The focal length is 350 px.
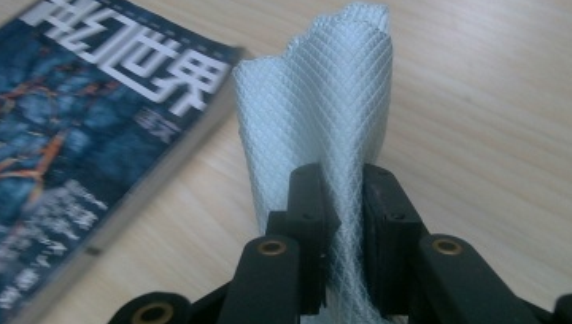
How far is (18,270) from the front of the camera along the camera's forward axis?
0.164 metres

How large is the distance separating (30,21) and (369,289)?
11.47 inches

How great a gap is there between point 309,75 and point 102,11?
0.679ft

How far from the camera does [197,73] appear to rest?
20.7cm

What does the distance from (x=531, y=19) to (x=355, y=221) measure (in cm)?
20.9

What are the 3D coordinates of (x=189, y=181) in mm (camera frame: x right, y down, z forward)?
(-50, 10, 184)

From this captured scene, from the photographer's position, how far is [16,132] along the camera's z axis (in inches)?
8.05

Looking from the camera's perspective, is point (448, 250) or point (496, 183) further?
point (496, 183)

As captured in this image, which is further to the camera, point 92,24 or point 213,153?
point 92,24

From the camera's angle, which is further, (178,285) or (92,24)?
(92,24)

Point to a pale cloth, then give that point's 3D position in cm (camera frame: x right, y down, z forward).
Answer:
[328, 97], at (1.2, -1.8, 9.7)

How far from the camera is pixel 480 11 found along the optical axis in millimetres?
215

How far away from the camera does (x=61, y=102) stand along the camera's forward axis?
21.1cm

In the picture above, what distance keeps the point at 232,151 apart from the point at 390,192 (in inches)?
4.72

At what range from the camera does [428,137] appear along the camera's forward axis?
17.8 cm

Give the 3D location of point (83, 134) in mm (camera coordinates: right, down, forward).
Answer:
(-112, -15, 198)

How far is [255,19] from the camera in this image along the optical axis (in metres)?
0.237

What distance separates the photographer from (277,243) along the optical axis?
7.0 centimetres
